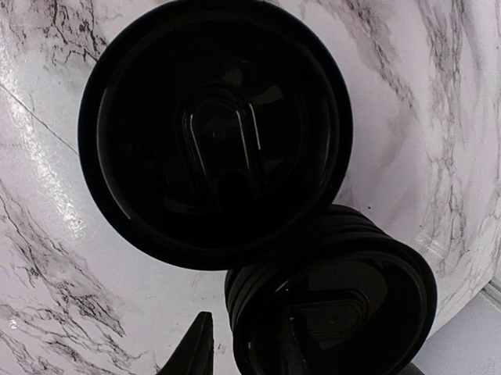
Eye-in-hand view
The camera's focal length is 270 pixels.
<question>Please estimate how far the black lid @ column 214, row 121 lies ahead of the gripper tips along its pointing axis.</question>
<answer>approx. 0.033 m</answer>
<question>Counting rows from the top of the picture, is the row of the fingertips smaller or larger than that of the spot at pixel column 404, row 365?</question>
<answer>smaller</answer>
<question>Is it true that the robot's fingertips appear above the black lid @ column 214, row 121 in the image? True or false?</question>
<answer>false</answer>
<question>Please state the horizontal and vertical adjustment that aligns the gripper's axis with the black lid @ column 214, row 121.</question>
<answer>0.011 m to the left and 0.067 m up</answer>
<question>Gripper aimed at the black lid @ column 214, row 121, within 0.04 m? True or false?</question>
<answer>false</answer>
